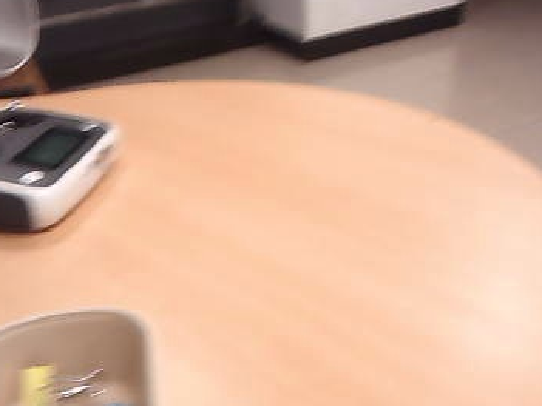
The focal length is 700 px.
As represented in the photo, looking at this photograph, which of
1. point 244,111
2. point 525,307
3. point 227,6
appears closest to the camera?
point 525,307

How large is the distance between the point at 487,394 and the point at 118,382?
22.3 cm

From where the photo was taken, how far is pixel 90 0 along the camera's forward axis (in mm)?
3314

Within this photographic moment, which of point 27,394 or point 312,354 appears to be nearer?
point 27,394

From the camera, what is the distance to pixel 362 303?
0.506 meters

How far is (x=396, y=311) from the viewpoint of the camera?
0.495m

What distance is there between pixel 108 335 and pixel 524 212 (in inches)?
14.58

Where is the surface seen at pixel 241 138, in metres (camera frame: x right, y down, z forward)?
(-0.032, -0.071, 0.776)

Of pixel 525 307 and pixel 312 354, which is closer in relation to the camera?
pixel 312 354

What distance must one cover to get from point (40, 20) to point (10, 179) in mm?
2883

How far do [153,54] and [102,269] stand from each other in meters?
3.120

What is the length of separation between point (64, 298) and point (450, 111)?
251.4cm

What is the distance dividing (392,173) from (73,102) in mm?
448

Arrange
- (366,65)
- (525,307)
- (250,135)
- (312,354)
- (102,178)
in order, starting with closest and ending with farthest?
(312,354), (525,307), (102,178), (250,135), (366,65)

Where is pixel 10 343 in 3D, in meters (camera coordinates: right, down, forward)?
(-0.157, 0.085, 0.414)

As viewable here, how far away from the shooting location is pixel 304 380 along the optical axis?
437 millimetres

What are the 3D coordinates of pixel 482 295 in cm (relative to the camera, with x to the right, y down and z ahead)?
(15.1, 6.6, 50.7)

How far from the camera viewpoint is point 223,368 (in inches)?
17.71

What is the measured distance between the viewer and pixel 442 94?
118.22 inches

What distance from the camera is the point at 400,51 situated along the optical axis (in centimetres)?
353.8

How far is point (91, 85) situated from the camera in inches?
133.42

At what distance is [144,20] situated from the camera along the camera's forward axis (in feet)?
11.457

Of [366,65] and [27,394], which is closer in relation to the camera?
[27,394]
